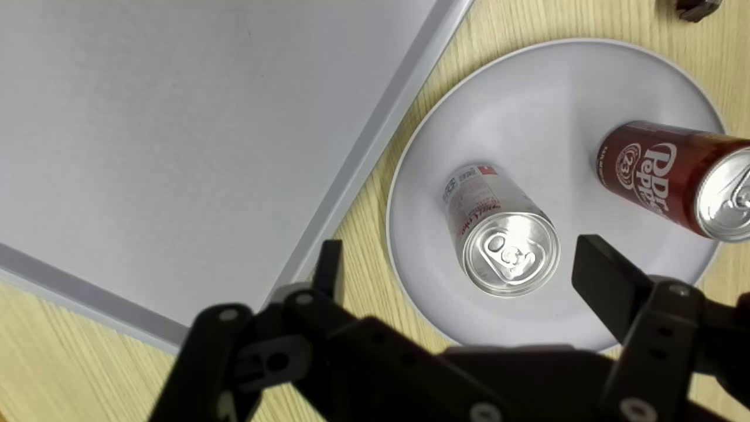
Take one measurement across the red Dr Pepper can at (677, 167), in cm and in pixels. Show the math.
Actual size ≈ 5.8 cm
Edge pixels: (669, 219), (685, 127)
Apparent size = √((685 − 669)² + (219 − 127)²) = 93 px
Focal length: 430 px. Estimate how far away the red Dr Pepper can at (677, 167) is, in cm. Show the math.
Distance from the camera = focal length × actual size / apparent size = 430 × 5.8 / 93 = 26.8 cm
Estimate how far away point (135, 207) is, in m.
0.338
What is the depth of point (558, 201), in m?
0.338
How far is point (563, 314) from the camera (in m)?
0.371
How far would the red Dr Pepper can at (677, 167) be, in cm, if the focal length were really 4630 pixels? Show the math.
Distance from the camera = focal length × actual size / apparent size = 4630 × 5.8 / 93 = 288.8 cm
